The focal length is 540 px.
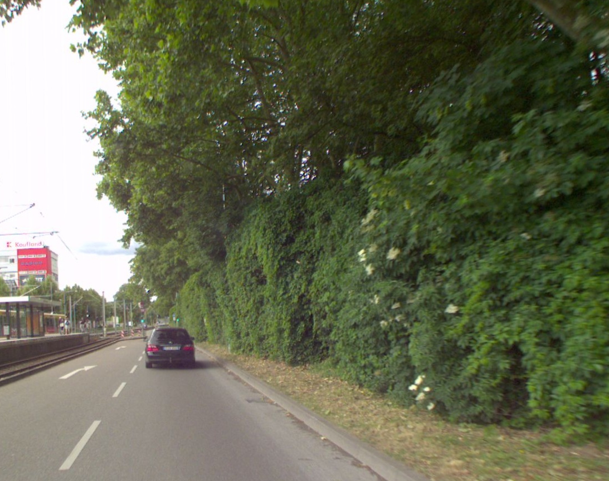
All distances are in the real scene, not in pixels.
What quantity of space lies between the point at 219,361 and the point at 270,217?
7.84 m

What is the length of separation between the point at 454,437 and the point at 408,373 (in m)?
2.31

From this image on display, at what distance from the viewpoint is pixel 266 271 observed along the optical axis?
50.3 ft

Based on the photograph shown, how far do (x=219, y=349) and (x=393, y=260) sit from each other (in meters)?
20.5

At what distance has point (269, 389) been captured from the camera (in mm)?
11275

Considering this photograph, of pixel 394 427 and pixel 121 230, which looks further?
pixel 121 230

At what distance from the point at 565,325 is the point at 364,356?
455 cm

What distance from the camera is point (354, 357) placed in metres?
10.8

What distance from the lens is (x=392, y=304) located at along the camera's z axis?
25.1ft

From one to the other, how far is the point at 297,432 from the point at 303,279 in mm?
7328

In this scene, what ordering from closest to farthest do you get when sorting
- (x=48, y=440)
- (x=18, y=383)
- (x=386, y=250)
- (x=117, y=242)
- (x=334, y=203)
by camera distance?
(x=48, y=440)
(x=386, y=250)
(x=334, y=203)
(x=18, y=383)
(x=117, y=242)

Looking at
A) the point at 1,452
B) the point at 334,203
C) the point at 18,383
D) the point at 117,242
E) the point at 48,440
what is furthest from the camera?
the point at 117,242

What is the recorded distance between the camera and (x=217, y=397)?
430 inches

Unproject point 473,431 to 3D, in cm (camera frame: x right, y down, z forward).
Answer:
(188, 221, 675)

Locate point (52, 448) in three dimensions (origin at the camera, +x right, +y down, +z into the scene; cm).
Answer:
(-304, 248, 585)

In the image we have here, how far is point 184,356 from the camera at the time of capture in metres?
17.2

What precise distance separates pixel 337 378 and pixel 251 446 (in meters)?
5.95

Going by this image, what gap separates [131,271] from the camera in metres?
67.4

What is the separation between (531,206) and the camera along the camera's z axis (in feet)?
21.6

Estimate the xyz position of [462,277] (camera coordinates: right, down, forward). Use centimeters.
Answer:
(167, 45, 677)

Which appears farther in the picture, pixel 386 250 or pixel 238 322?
pixel 238 322

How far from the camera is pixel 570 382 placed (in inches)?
233

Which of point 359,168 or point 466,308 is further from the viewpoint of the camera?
point 466,308
